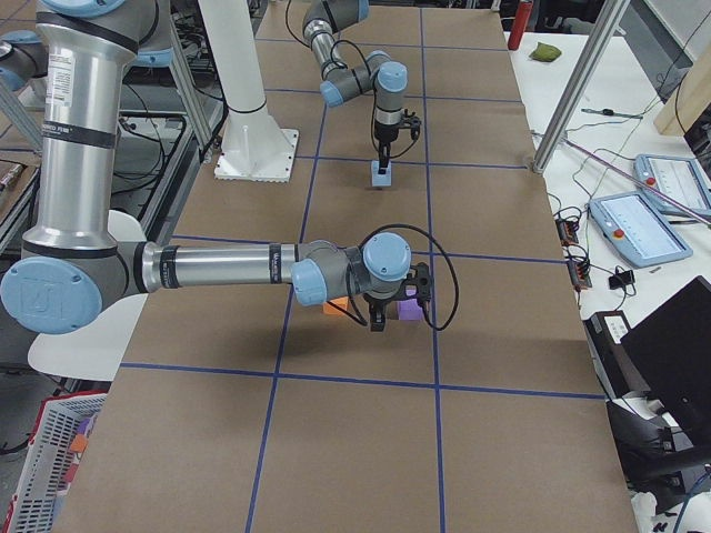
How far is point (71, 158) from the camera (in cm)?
54.8
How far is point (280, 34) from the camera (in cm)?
197.2
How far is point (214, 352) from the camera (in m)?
1.05
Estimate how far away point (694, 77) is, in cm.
154.9
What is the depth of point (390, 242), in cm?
64.5
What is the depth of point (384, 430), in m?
0.95
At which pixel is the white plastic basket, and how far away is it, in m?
(42, 483), 1.497 m
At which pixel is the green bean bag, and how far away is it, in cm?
(543, 51), 203.8 cm
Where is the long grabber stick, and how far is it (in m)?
(578, 148), 1.655 m
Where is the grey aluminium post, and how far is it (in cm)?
(583, 78), 113.7 cm
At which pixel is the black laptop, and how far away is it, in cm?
(669, 350), 87.7 cm
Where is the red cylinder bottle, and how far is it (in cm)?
(522, 17), 197.0 cm
